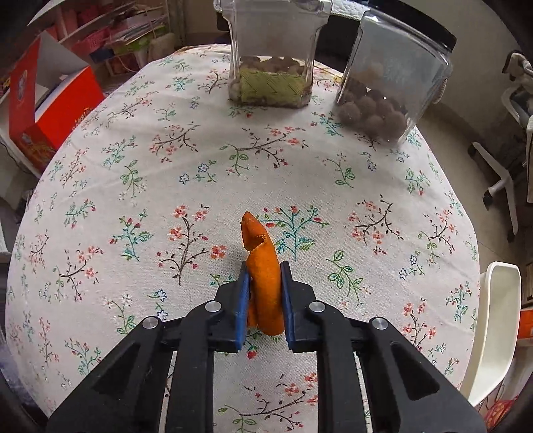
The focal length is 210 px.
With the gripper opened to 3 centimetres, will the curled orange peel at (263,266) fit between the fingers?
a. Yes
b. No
a
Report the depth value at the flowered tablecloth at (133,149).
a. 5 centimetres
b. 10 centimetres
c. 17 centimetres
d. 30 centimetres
c
